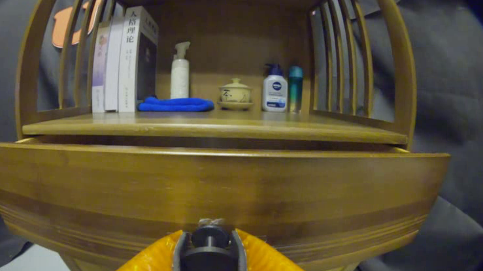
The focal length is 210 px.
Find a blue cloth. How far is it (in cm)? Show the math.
Position in the image: (190, 104)
Edges: (140, 103), (212, 103)
Apparent size = 212 - 140 = 72 px
True size ~ 14.8 cm
Depth = focal length * true size / apparent size = 210 * 14.8 / 72 = 43.2 cm
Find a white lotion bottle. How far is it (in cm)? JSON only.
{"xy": [178, 63], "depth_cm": 48.1}
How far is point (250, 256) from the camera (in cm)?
10.5
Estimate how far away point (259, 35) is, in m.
0.493
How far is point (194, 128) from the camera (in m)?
0.200
